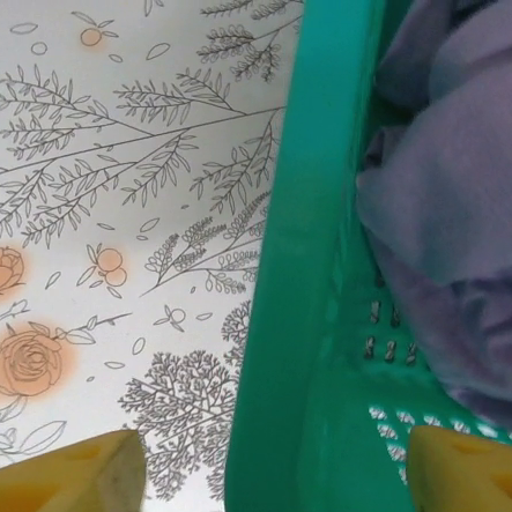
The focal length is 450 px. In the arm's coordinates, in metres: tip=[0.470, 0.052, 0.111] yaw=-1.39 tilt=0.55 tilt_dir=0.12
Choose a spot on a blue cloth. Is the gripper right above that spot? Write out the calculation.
Blue cloth: pixel (496, 202)
Going straight down, the gripper lands at: (276, 448)
Error right in the picture ≈ 0.064 m
Error up in the picture ≈ 0.059 m
Picture right, in the arm's axes = (cos(yaw), sin(yaw)) = (cos(-1.39), sin(-1.39)) = (0.180, -0.984)
Picture up, in the arm's axes = (-sin(yaw), cos(yaw)) = (0.984, 0.180)
Move = error right · picture right + error up · picture up = 0.064 · (0.180, -0.984) + 0.059 · (0.984, 0.180) = (0.070, -0.052) m
New position = tip + move = (0.470, 0.052) + (0.070, -0.052) = (0.540, 0.000) m
Distance to move = √(0.070² + (-0.052)²) = 0.087 m
Lined up (within 0.02 m)? 0.087 ≥ 0.02, so no
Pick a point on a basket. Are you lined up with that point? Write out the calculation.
Basket: pixel (338, 386)
Going straight down, the gripper lands at: (276, 448)
Error right in the picture ≈ 0.031 m
Error up in the picture ≈ 0.001 m
Picture right, in the arm's axes = (cos(yaw), sin(yaw)) = (cos(-1.39), sin(-1.39)) = (0.180, -0.984)
Picture up, in the arm's axes = (-sin(yaw), cos(yaw)) = (0.984, 0.180)
Move = error right · picture right + error up · picture up = 0.031 · (0.180, -0.984) + 0.001 · (0.984, 0.180) = (0.007, -0.030) m
New position = tip + move = (0.470, 0.052) + (0.007, -0.030) = (0.477, 0.022) m
Distance to move = √(0.007² + (-0.030)²) = 0.031 m
Lined up (within 0.02 m)? 0.031 ≥ 0.02, so no
